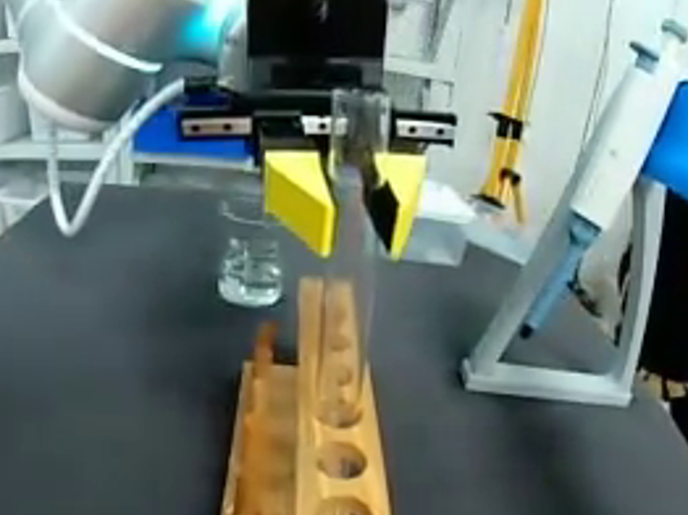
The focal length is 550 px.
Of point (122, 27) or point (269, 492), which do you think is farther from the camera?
point (122, 27)

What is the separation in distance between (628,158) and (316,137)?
0.637ft

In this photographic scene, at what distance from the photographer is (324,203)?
7.27 inches

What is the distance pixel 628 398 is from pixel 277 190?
39.1cm

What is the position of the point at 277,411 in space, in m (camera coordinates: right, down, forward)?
(-0.041, 0.095, 0.334)

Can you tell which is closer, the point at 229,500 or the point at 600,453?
the point at 229,500

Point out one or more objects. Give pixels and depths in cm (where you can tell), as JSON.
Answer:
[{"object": "glass beaker", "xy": [250, 256]}, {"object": "tube", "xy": [350, 222], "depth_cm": 19.5}]

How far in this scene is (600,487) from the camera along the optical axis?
13.30 inches

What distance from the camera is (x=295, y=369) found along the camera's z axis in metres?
0.38

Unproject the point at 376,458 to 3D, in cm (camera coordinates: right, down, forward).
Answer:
(1.5, 7.9, 21.3)

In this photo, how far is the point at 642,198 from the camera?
1.222 feet

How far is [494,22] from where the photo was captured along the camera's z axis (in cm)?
224.7

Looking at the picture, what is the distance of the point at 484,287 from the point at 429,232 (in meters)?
0.09

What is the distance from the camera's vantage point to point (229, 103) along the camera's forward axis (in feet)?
0.85

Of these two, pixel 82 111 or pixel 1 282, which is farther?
pixel 1 282

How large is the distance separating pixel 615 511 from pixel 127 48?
1.536 ft

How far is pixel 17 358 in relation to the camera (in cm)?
35.6

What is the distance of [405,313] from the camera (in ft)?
1.71
